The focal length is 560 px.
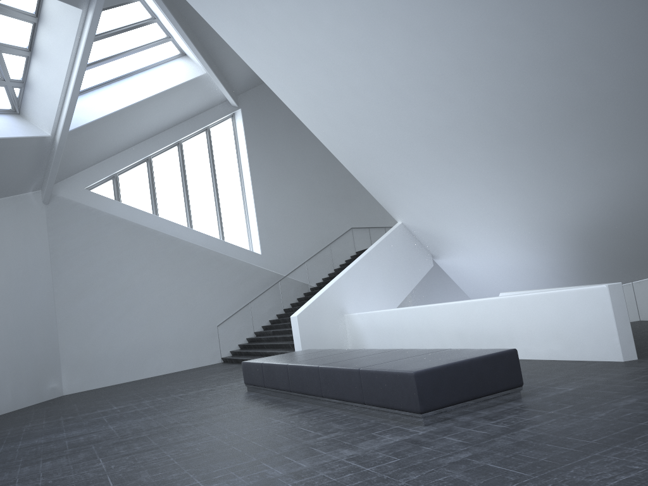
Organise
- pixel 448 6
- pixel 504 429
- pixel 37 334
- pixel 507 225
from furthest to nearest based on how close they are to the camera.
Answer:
pixel 37 334
pixel 507 225
pixel 448 6
pixel 504 429

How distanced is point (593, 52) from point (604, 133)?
178 cm

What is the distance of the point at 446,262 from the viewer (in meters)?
19.4

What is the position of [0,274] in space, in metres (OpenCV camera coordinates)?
(-8.13, 0.79, 14.09)

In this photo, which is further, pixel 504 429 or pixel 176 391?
pixel 176 391

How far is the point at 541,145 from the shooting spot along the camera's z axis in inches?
402

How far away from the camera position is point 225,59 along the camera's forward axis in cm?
1945

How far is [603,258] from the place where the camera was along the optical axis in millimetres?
12690

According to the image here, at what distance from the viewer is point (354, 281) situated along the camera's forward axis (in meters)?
15.7

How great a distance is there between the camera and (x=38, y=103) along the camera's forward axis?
1461 cm

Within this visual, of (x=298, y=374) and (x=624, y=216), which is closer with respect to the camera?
(x=298, y=374)

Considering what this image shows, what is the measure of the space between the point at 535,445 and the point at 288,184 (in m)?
19.2

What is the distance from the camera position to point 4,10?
12081mm

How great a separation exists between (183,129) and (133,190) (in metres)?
2.89

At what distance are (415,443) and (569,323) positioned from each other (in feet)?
14.8

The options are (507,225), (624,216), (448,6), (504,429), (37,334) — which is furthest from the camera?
(37,334)

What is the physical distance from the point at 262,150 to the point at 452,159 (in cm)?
1142

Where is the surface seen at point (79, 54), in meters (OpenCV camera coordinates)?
(-5.89, -4.53, 13.51)

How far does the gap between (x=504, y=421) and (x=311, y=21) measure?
8308mm

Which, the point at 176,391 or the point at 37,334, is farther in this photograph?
the point at 37,334

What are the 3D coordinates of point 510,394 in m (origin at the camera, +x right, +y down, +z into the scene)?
(2.14, 1.73, 6.42)

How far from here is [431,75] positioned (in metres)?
10.2

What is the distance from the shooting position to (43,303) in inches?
618
